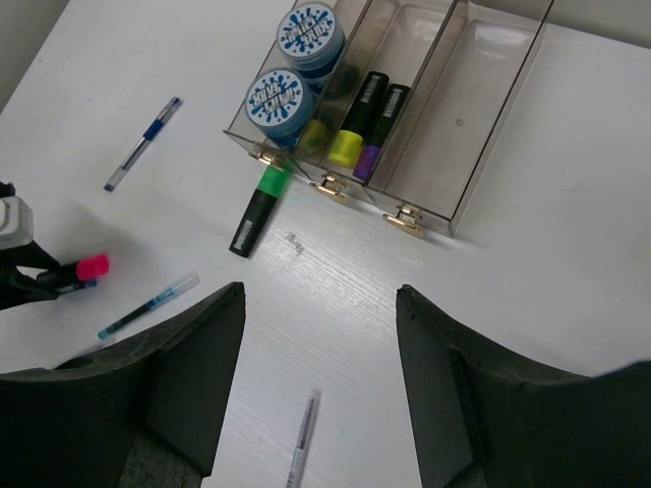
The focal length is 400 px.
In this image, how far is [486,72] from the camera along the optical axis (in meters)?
0.398

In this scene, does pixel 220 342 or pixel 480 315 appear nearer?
pixel 220 342

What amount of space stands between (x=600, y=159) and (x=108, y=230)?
0.544 meters

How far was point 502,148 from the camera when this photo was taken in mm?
378

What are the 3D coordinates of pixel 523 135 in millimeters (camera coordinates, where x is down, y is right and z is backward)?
(-100, 179, -375)

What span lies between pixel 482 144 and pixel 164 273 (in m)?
0.372

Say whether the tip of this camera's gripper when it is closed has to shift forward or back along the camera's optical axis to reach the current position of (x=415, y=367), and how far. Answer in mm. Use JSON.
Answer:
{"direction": "back", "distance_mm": 38}

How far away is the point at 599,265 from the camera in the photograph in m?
0.334

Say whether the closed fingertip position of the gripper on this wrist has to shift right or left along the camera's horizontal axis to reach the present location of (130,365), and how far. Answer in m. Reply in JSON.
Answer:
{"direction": "left", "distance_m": 0.031}

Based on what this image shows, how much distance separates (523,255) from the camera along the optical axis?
13.90 inches

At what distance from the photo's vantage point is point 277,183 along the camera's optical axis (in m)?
0.427

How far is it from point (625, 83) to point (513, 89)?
0.094 metres

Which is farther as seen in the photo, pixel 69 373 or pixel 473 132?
pixel 473 132

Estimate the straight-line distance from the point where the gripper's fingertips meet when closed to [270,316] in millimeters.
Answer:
275

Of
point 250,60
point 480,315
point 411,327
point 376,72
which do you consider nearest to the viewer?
point 411,327

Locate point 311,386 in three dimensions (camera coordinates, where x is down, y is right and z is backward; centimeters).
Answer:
(14.0, -2.2, -38.3)

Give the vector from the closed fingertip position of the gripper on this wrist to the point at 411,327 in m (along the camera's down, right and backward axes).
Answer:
(0.007, 0.029, 0.031)

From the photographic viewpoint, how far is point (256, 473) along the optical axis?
38.1cm

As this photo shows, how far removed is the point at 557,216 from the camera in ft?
1.154

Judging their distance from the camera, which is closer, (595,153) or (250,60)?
(595,153)

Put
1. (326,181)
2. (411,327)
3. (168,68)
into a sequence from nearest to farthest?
1. (411,327)
2. (326,181)
3. (168,68)

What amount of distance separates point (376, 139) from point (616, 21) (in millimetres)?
236

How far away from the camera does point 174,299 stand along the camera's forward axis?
44.8 cm

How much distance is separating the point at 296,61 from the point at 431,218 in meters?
0.201

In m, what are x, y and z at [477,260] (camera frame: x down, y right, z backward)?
(0.018, 0.131, -0.364)

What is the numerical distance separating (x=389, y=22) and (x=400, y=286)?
28.9cm

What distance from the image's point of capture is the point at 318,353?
1.273 feet
